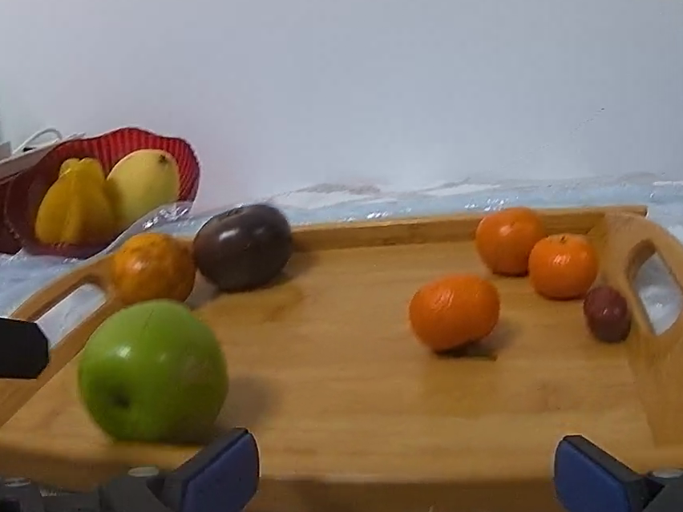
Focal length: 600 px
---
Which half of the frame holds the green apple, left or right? left
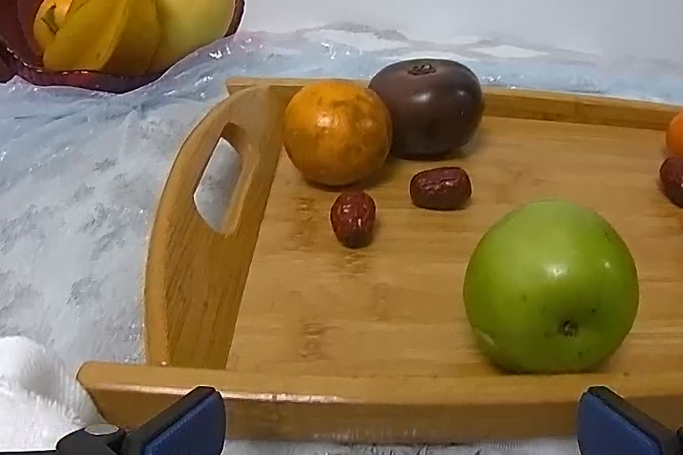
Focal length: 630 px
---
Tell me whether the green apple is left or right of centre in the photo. right
